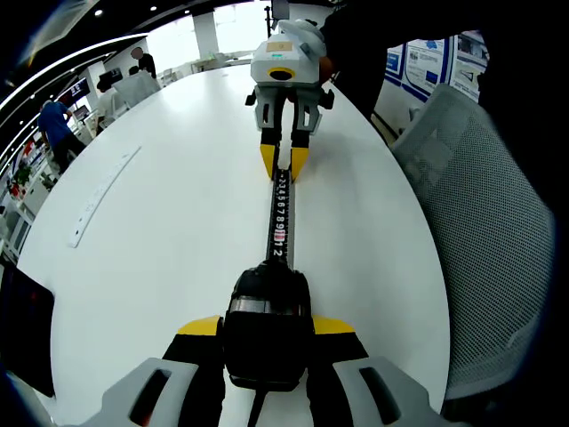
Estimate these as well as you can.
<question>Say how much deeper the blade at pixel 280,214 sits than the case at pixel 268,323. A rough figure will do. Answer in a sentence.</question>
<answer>That's about 14 centimeters.</answer>
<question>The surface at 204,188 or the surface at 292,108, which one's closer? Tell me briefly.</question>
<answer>The surface at 204,188, by the look of it.</answer>
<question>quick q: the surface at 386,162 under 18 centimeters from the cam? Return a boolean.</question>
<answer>False</answer>
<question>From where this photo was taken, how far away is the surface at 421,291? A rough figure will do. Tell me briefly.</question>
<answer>About 16 centimeters from the camera.</answer>
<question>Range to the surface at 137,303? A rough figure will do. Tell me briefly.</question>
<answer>Looks like 16 centimeters.</answer>
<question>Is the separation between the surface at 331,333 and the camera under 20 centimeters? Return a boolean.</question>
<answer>True</answer>
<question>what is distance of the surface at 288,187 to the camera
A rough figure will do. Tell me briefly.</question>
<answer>23 centimeters from the camera.</answer>
